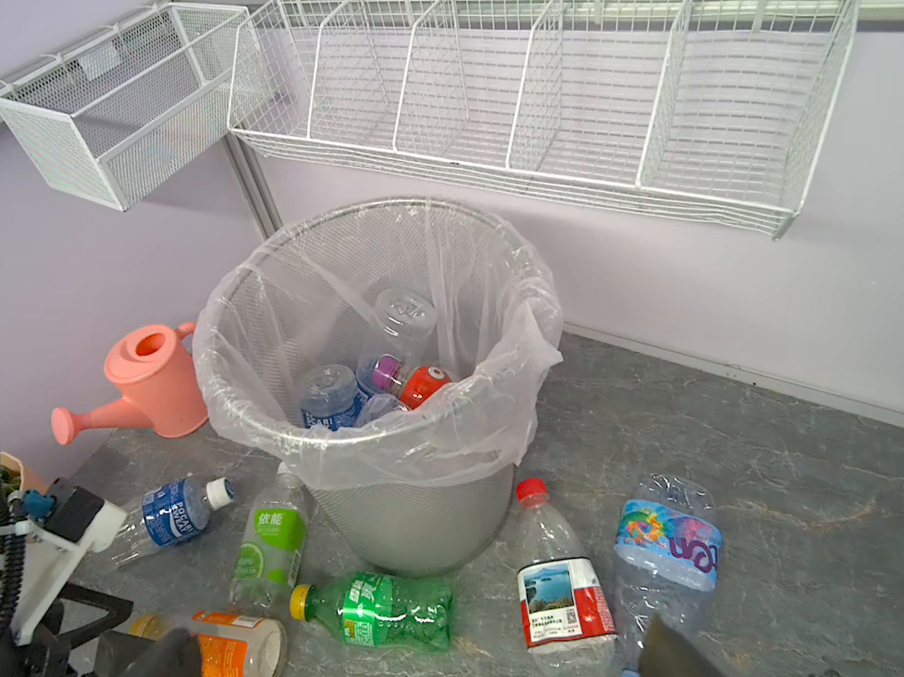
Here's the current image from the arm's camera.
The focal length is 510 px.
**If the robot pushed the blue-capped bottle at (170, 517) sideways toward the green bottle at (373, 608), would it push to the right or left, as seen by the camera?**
Right.

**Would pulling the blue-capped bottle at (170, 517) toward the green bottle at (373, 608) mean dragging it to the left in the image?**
No.

